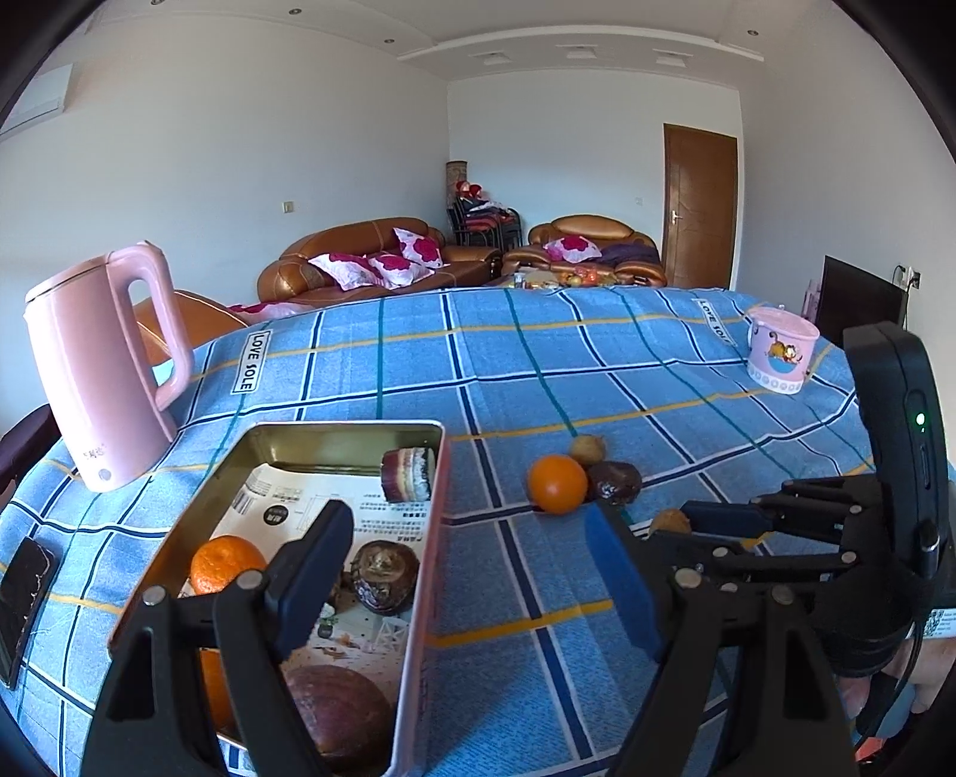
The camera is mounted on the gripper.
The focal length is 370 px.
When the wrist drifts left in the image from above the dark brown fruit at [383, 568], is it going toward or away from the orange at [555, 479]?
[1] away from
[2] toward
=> 1
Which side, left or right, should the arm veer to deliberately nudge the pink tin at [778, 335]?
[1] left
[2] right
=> 2
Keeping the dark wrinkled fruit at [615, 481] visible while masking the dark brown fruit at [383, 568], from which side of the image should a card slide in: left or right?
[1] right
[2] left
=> 2
